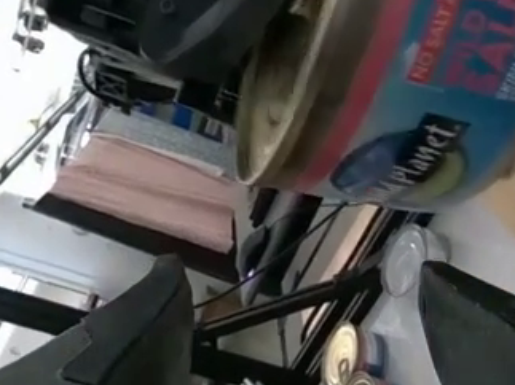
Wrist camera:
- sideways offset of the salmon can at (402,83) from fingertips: 0.012 metres right
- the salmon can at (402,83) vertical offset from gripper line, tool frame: 0.043 metres up
